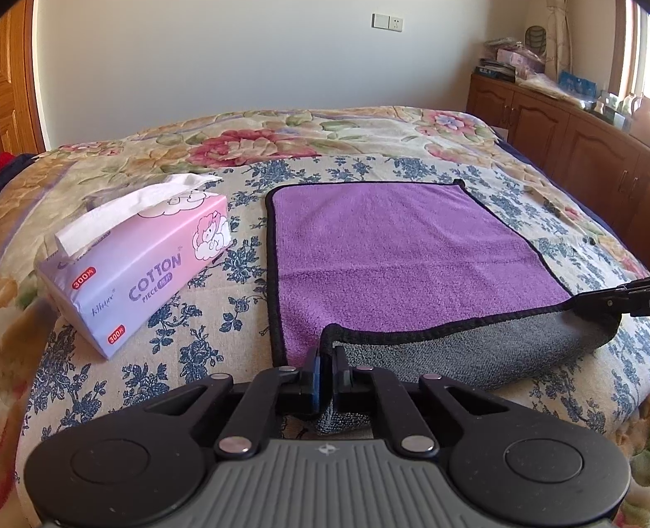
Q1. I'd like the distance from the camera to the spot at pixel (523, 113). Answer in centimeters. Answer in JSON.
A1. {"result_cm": 119.6}

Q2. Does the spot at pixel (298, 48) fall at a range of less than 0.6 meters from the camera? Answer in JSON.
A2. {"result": false}

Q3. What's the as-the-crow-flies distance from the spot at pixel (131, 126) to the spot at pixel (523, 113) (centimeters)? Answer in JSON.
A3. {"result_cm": 202.9}

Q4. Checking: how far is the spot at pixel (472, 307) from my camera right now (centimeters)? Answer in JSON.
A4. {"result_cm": 22.5}

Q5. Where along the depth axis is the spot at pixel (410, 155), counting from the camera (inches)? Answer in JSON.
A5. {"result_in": 23.5}

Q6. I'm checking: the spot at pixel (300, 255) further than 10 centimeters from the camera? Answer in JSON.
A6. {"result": true}

